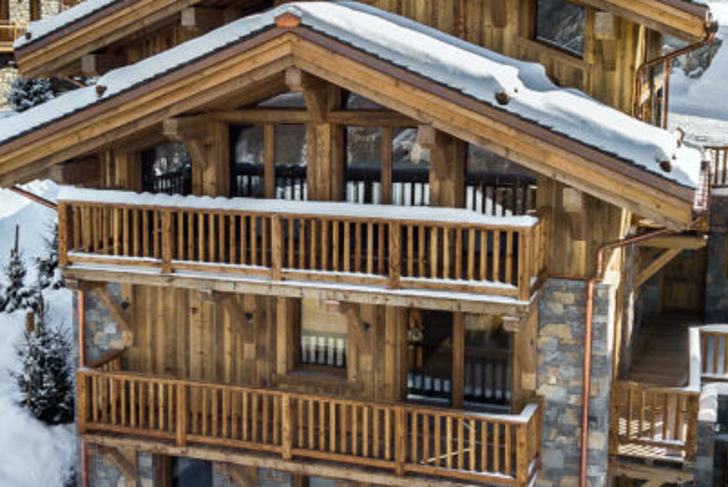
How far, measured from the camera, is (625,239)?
544 inches

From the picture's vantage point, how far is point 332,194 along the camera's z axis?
14.7 m

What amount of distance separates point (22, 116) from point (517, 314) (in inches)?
292

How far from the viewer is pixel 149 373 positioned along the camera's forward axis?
53.1ft

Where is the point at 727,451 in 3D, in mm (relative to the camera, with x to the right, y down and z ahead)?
(5890, 3381, 17968)

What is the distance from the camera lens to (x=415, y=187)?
1477 cm

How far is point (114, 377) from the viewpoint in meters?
15.1

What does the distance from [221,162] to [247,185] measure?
58 centimetres

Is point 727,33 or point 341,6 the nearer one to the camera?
point 341,6

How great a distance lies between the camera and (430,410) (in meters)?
13.6

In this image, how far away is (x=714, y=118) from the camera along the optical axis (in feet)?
119

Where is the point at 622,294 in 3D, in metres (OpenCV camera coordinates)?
(4.01, 0.78, 17.04)

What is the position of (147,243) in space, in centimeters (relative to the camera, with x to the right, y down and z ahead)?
(-297, 0, 1463)

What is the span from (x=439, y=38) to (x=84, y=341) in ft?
23.1

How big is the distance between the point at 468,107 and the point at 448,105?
24 cm

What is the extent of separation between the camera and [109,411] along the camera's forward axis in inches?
605

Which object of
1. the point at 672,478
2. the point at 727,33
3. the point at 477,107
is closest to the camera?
the point at 477,107

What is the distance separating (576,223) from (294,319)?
13.8ft

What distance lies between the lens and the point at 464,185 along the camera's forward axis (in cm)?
1441

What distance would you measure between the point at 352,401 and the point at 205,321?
2.91 meters

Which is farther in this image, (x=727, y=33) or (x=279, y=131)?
(x=727, y=33)

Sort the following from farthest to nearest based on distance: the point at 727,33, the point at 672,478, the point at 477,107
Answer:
the point at 727,33, the point at 672,478, the point at 477,107

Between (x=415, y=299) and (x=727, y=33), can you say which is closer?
(x=415, y=299)
